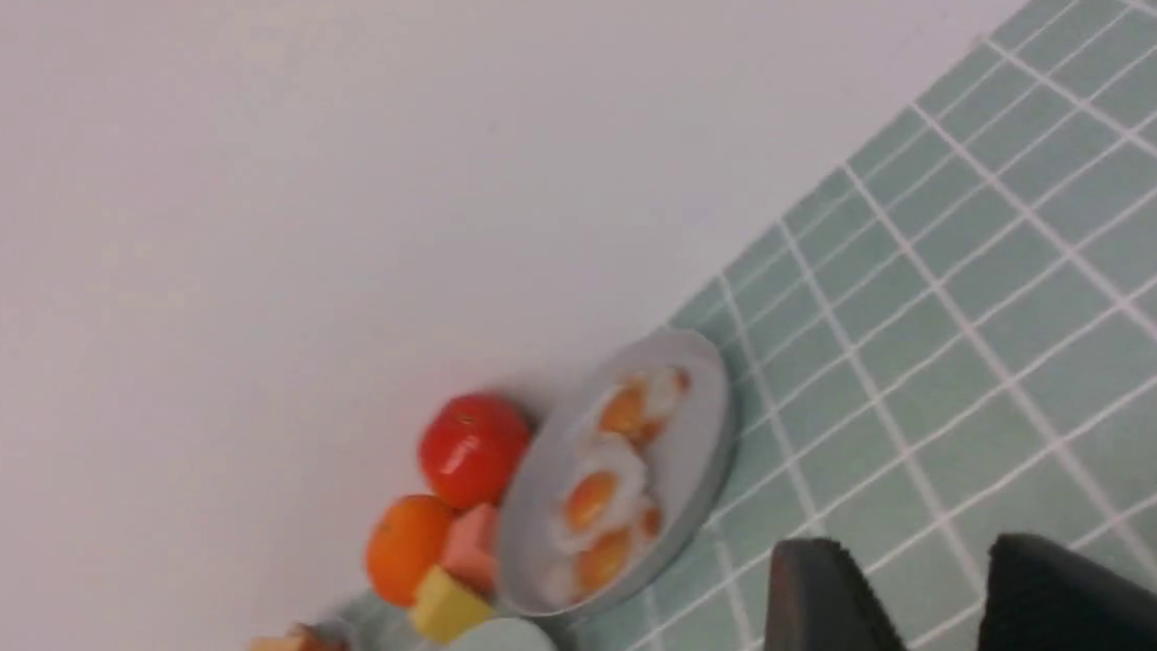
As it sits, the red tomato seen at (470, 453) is 7.6 centimetres tall.
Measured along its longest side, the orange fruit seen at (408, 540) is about 7.2 centimetres.
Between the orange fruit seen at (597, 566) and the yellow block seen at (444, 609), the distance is 11.6 centimetres.
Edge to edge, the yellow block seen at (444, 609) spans 4.0 centimetres.
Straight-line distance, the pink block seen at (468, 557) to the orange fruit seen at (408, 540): 4.8 centimetres.
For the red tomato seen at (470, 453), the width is 6.4 centimetres.
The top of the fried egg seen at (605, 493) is 2.1 centimetres above the tabletop.
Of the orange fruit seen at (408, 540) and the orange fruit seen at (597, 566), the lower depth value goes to the orange fruit seen at (597, 566).
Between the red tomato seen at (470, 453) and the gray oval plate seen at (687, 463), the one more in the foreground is the gray oval plate.
